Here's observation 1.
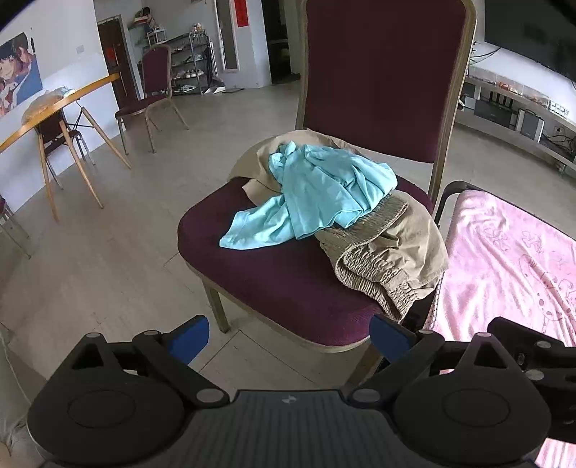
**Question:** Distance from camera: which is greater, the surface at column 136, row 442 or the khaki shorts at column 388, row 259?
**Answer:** khaki shorts at column 388, row 259

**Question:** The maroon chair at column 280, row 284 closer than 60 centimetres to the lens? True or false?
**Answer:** true

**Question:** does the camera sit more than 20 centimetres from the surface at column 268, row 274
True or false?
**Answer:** true

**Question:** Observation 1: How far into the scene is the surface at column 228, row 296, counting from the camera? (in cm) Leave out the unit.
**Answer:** 39.5

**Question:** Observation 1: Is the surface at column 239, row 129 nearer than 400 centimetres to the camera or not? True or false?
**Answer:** true

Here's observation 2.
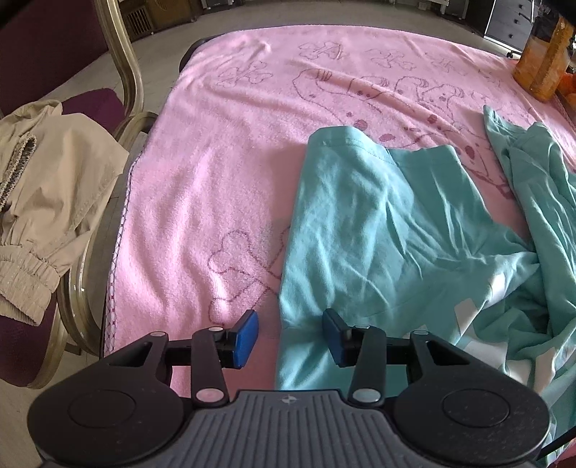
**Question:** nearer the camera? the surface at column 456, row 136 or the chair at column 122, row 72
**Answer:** surface at column 456, row 136

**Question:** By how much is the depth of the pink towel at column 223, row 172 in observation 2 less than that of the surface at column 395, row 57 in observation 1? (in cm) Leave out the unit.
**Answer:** 18.6

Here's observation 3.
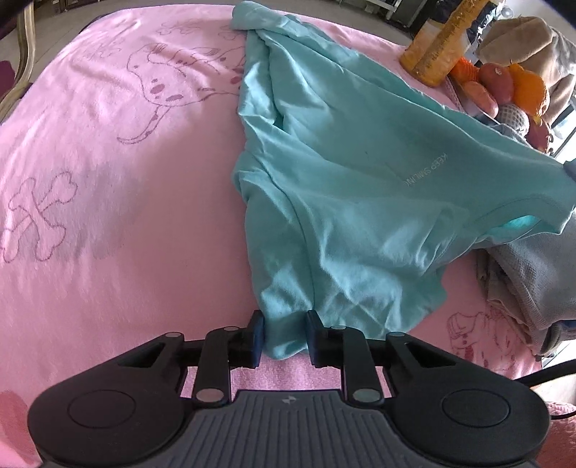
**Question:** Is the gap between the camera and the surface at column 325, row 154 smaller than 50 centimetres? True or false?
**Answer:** true

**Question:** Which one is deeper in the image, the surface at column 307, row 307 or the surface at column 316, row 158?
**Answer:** surface at column 316, row 158

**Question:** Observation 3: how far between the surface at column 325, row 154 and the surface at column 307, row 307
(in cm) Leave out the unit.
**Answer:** 12.6

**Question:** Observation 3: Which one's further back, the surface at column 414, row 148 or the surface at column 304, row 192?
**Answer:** surface at column 414, row 148

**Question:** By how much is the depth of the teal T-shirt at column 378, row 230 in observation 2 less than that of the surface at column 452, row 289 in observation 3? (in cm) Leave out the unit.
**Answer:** 3.4

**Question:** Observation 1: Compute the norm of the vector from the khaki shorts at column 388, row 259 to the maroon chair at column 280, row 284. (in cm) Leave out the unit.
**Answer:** 14.7

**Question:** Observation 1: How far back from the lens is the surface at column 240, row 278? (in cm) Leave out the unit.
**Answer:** 36.3

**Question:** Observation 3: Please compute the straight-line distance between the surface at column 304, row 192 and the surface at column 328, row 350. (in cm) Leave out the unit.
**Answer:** 11.3

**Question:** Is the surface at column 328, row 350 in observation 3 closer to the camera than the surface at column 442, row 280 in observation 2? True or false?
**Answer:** true

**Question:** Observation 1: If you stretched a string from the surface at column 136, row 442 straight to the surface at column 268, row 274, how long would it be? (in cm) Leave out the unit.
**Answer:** 31.1

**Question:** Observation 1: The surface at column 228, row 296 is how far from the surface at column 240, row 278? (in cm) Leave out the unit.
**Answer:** 5.1

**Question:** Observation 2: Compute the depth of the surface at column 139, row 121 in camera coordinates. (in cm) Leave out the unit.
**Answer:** 26.6

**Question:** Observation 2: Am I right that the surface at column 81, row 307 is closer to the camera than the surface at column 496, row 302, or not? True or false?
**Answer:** false

